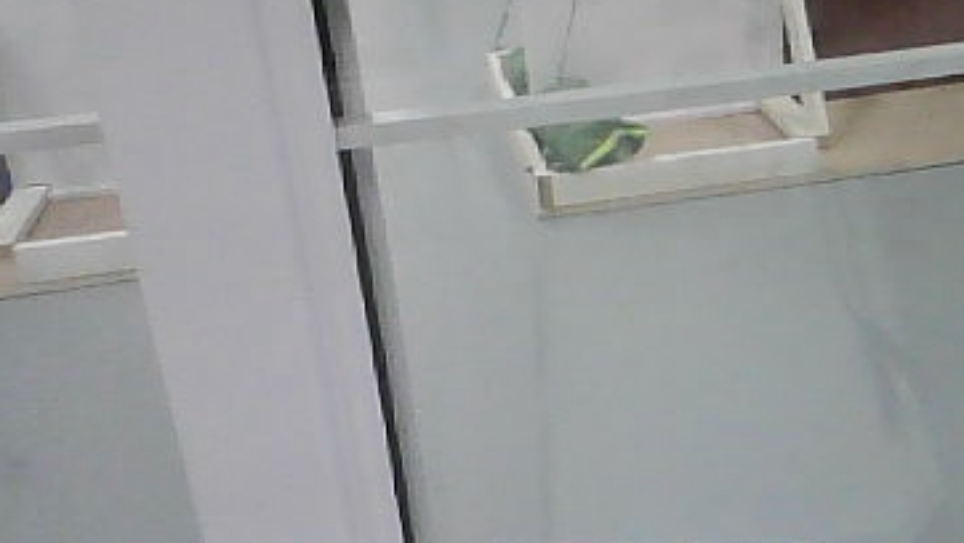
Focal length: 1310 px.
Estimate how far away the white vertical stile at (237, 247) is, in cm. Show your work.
Actual size ≈ 7.6 cm
Opposite edges: (139, 270), (347, 223)
Size in pixels = √((347 − 139)² + (270 − 223)²) = 213 px
Distance = focal length × actual size / size in pixels = 1310 × 7.6 / 213 = 46.7 cm
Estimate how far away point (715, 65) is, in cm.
49.7
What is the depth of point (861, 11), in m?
0.500
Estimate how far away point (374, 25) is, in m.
0.458
